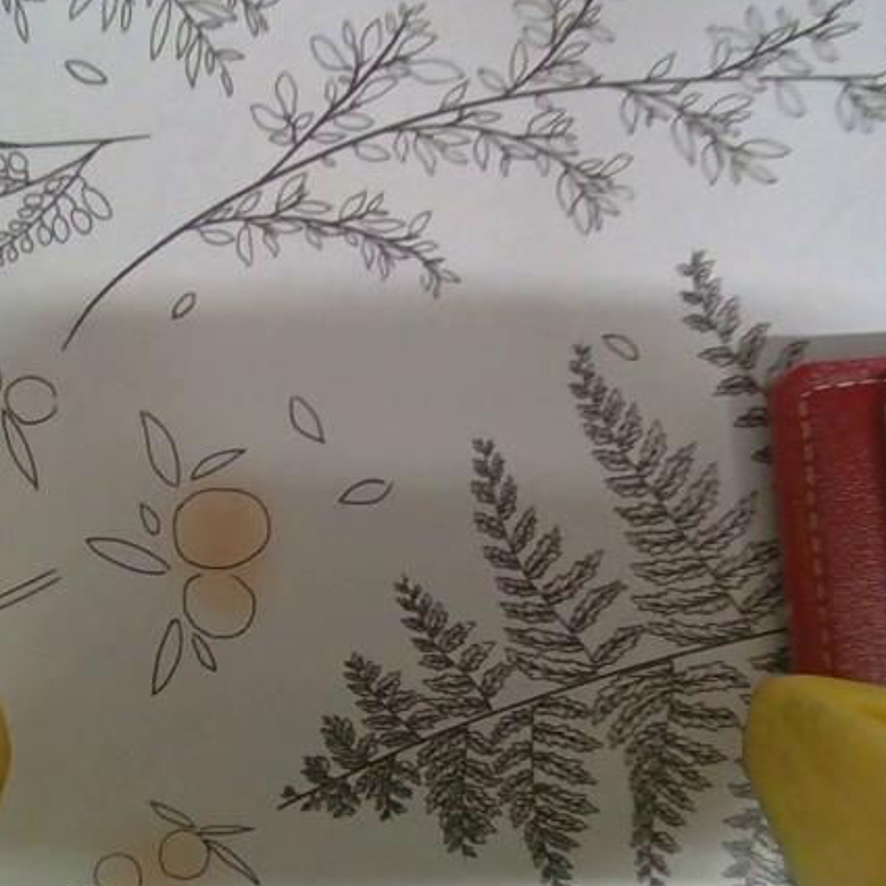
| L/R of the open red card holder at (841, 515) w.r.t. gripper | right |
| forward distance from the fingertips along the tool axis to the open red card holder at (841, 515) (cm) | 1.8 |
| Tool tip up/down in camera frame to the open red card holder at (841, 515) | up |
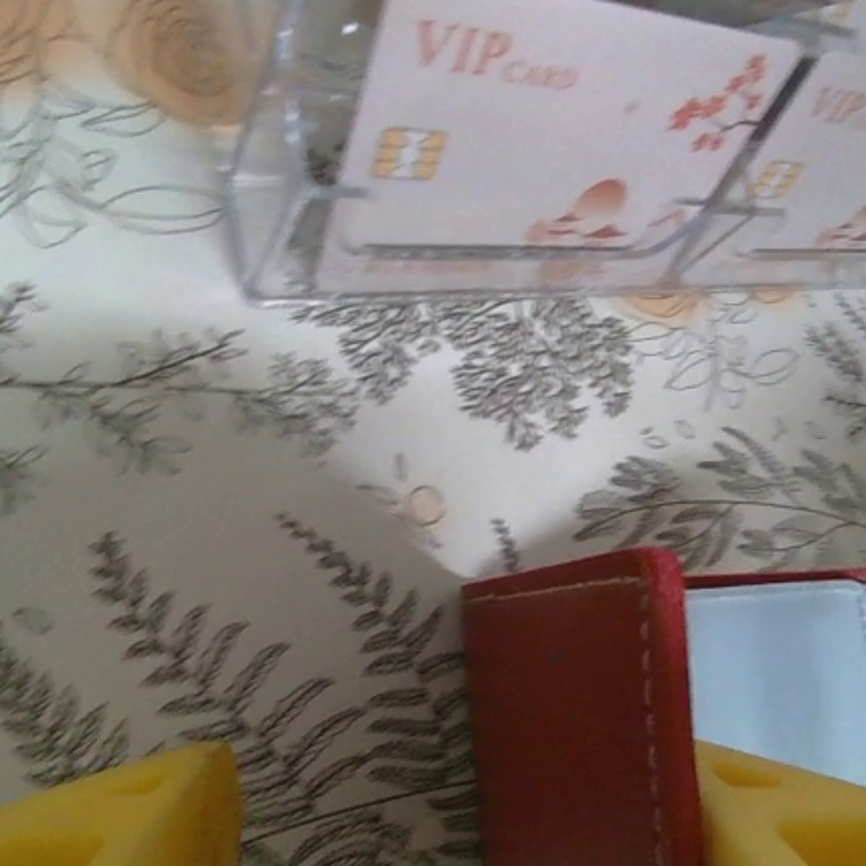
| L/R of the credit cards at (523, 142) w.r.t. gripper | right |
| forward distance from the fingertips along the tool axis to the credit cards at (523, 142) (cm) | 7.6 |
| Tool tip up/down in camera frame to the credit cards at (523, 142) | up |
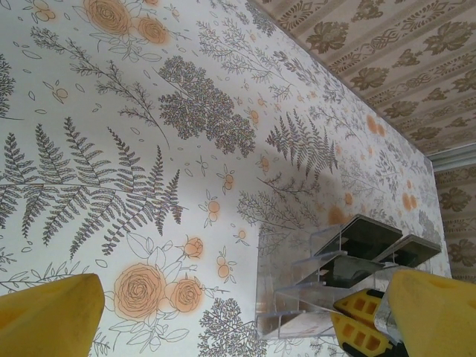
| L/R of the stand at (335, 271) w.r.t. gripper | right |
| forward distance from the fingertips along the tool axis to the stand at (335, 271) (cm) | 12.5 |
